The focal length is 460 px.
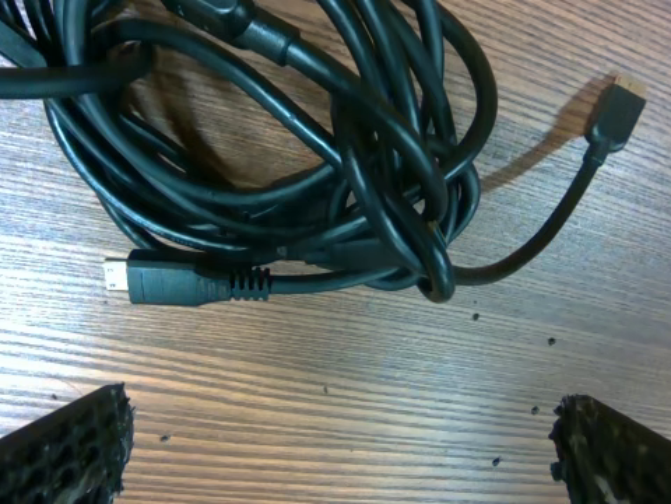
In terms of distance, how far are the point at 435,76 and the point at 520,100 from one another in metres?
0.06

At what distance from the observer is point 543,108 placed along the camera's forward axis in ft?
0.55

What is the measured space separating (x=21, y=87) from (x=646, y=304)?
0.26m

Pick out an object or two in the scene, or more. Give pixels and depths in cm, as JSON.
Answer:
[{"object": "flat plug", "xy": [168, 282], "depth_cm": 12.6}, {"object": "smaller plug", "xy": [615, 114], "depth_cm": 16.1}]

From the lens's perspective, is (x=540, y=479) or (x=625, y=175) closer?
(x=625, y=175)

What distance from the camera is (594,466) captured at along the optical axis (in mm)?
83

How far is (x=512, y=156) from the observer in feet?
0.57

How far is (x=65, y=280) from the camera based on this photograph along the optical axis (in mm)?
165

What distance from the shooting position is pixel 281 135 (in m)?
0.16

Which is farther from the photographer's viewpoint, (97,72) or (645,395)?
(645,395)

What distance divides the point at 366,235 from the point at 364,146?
30 mm

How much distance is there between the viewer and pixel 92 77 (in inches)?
3.78

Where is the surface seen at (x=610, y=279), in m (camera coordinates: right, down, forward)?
(0.128, 0.013, 0.206)

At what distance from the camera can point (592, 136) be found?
16.5 centimetres

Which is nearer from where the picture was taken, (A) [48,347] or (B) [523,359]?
(A) [48,347]

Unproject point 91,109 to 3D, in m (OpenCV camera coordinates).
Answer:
(-0.060, -0.035, 0.113)

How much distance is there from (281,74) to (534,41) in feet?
0.29

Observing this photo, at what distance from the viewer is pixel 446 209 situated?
0.11 metres
